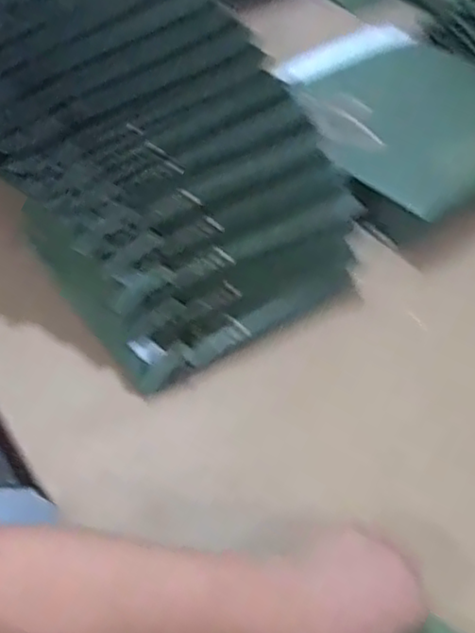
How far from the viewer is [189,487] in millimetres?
599

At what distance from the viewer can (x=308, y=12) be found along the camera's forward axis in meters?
1.185

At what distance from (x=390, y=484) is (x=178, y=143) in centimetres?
35.4

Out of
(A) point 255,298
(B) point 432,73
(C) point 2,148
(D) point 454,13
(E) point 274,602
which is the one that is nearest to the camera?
(E) point 274,602

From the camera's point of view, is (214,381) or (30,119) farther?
(214,381)

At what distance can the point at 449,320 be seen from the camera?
0.652m

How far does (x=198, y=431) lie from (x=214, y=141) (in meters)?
0.267

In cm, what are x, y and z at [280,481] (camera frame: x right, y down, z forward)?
(3.7, 14.5, 60.4)

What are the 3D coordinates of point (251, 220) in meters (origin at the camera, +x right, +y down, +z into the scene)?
(0.012, -0.088, 0.630)

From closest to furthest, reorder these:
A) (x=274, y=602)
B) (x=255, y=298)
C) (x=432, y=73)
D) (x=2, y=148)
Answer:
1. (x=274, y=602)
2. (x=2, y=148)
3. (x=255, y=298)
4. (x=432, y=73)

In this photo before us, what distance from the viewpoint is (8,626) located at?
319 mm

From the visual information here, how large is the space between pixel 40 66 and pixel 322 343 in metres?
0.366

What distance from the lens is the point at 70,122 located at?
0.592m

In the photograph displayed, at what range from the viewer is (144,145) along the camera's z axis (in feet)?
1.988

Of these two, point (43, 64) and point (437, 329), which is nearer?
point (43, 64)

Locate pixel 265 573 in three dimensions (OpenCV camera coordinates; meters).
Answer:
(0.016, 0.146, 0.391)

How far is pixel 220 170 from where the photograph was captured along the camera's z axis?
0.620 meters

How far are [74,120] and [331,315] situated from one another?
0.306m

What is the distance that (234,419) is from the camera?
636 millimetres

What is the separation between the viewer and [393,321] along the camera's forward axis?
666 millimetres

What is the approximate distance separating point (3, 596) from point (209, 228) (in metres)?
0.375

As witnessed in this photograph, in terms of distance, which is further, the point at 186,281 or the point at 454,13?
the point at 454,13
